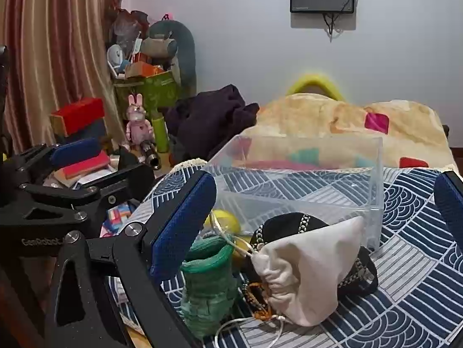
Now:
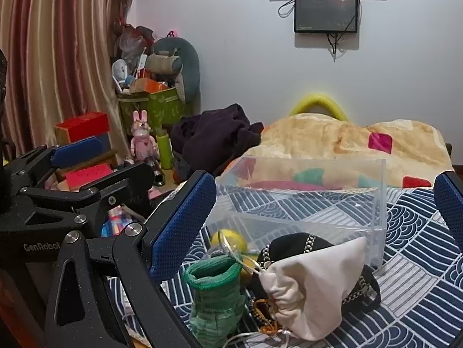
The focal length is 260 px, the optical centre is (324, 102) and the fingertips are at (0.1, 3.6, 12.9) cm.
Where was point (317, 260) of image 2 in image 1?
[312, 241]
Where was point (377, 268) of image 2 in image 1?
[374, 250]
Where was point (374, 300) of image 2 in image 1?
[371, 284]
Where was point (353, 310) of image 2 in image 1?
[349, 294]
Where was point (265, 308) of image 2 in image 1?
[258, 292]
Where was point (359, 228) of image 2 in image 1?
[356, 207]
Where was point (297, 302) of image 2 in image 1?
[291, 285]
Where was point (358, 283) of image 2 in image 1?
[354, 266]
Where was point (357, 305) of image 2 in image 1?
[354, 289]
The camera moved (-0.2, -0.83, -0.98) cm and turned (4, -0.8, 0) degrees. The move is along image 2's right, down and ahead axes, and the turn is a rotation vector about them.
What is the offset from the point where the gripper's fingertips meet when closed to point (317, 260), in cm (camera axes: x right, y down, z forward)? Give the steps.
In image 1: (312, 241)
Lens distortion: too large to triangulate
Estimated depth ≈ 18.3 cm
Right of the camera ≈ -0.5 cm
Down from the camera ≈ 12.9 cm
Offset = (right, down, depth) - fingertips = (-0.5, 12.9, 18.3) - (0.1, 3.6, 12.9) = (-0.6, 9.3, 5.4) cm
Between the fingers? no
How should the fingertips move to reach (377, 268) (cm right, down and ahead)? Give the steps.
In image 1: (374, 250)
Lens distortion: too large to triangulate
Estimated depth ≈ 27.2 cm
Right of the camera ≈ 6.7 cm
Down from the camera ≈ 20.8 cm
Offset = (right, down, depth) - fingertips = (6.7, 20.8, 27.2) - (0.1, 3.6, 12.9) = (6.6, 17.2, 14.3) cm
Between the fingers? no
